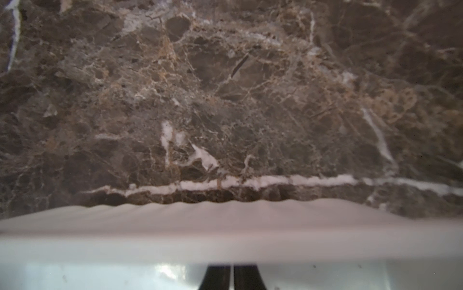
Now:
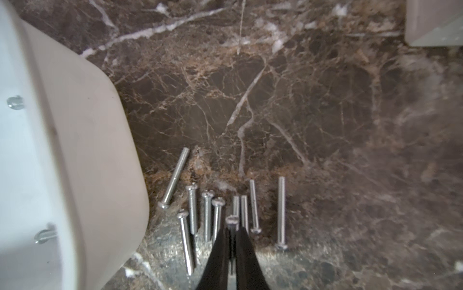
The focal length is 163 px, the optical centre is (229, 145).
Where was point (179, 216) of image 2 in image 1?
out of view
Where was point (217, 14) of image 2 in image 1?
out of view
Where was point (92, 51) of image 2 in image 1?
[351, 180]
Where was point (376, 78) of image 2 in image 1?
out of view
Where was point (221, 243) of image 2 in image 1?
moved
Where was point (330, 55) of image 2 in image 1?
out of view
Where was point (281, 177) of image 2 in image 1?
out of view
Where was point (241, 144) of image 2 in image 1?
out of view
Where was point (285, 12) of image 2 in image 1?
out of view
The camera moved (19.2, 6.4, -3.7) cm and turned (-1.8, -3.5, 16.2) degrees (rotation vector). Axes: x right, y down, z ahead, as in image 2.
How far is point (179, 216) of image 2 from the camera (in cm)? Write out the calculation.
Match in image 1: out of view, so can't triangulate
Estimated depth ≈ 11.8 cm
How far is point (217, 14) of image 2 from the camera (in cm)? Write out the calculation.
Match in image 1: out of view, so can't triangulate
Estimated depth ≈ 11.7 cm
